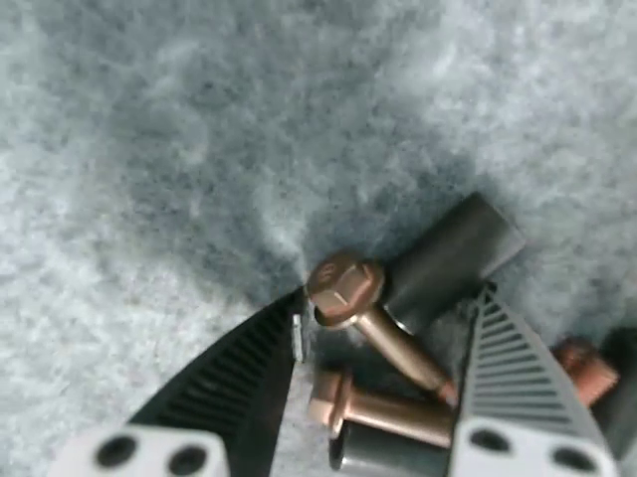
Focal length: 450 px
What's the 3D distance the surface at 281,457 to the surface at 352,391?
Answer:
~0.036 metres
Work out how far the surface at 612,34 is from the camera's viewpoint.
Answer:
Close to 0.093 metres.
Work out how far the surface at 352,391 is from the camera's viewpoint.
Answer:
It's 0.114 metres away.
